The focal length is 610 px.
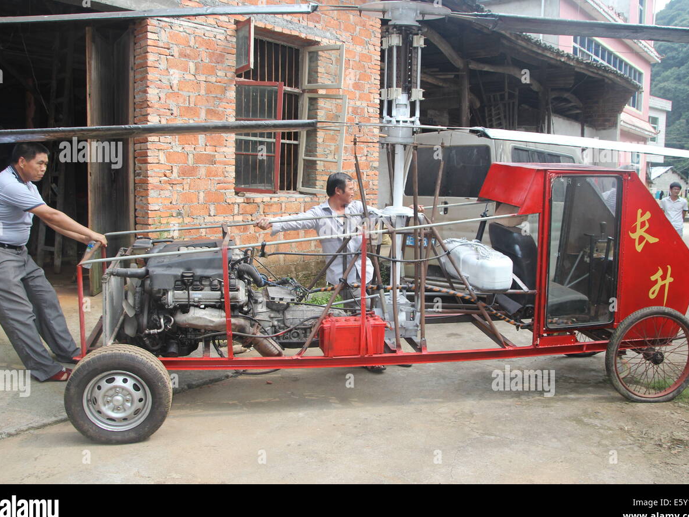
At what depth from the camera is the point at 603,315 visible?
4665 millimetres

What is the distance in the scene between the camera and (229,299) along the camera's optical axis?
4.04 m

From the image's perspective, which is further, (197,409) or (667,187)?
(667,187)

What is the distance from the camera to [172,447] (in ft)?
12.1

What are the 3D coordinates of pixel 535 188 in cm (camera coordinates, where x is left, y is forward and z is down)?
(-137, 432, -50)

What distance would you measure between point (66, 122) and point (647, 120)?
27846mm

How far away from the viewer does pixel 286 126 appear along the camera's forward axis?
12.6 ft

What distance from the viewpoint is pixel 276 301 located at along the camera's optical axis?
447cm

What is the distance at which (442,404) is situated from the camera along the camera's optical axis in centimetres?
456

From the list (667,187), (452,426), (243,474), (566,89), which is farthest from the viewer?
(667,187)

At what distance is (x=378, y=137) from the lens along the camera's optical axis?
9.27 m

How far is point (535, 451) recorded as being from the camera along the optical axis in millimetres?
3734

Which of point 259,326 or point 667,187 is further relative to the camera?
point 667,187

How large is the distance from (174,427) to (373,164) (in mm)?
6051

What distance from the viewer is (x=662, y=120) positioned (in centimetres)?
3479

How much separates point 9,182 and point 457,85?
36.0 feet

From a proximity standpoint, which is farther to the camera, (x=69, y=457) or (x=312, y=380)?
(x=312, y=380)

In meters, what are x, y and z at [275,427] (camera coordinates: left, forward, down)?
(0.46, 4.06, 1.13)

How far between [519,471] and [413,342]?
4.24 feet

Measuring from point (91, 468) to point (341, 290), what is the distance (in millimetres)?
2261

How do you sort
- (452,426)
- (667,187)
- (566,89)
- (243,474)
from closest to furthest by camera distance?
(243,474) → (452,426) → (566,89) → (667,187)

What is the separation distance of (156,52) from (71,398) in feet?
14.3

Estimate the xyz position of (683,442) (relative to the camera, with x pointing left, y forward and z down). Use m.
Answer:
(-2.20, 3.91, 1.19)
